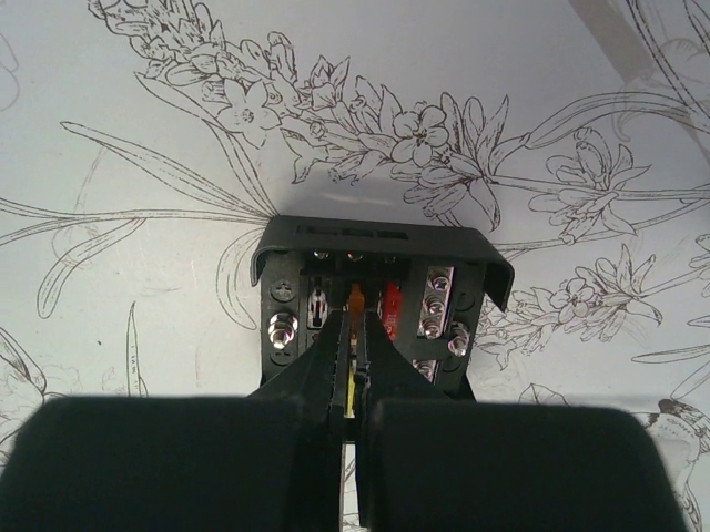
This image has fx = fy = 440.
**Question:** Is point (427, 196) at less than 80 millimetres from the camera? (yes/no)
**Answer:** No.

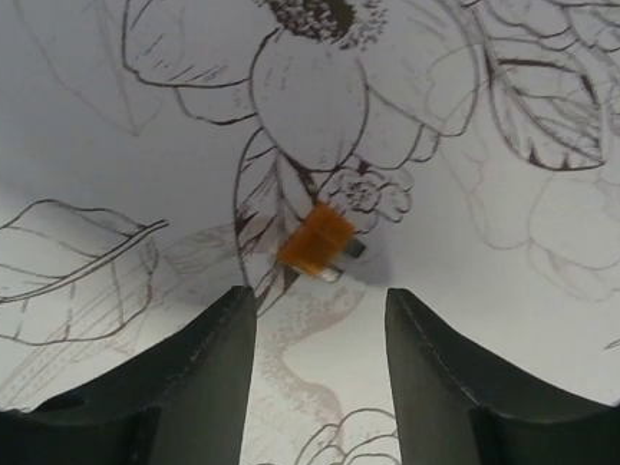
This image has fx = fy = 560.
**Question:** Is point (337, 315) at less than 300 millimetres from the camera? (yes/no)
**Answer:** Yes.

